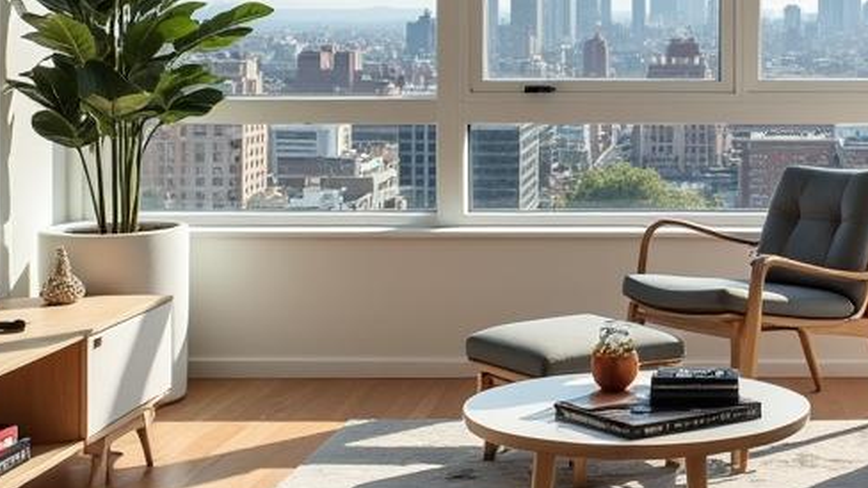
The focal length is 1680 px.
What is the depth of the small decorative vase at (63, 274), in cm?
469.5
